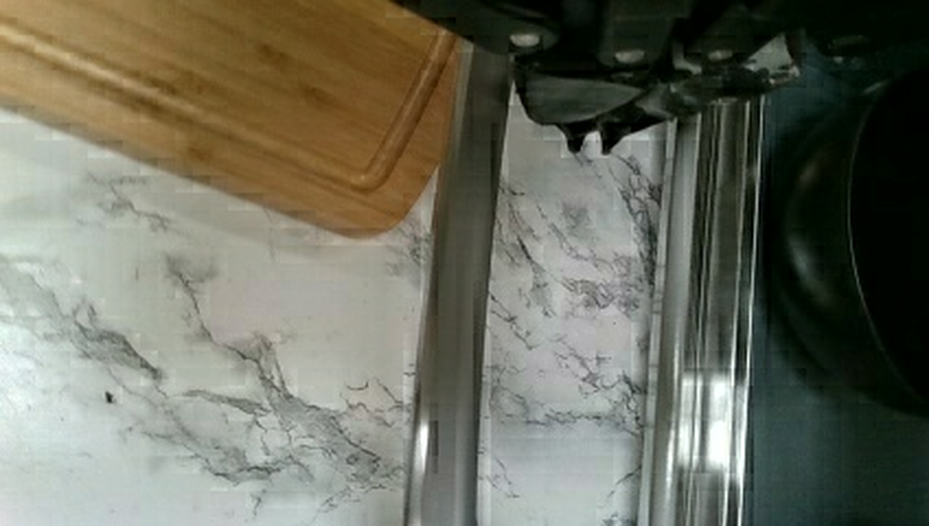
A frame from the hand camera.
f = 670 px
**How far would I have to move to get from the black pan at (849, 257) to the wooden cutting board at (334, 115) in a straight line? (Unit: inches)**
Approx. 8.4 inches

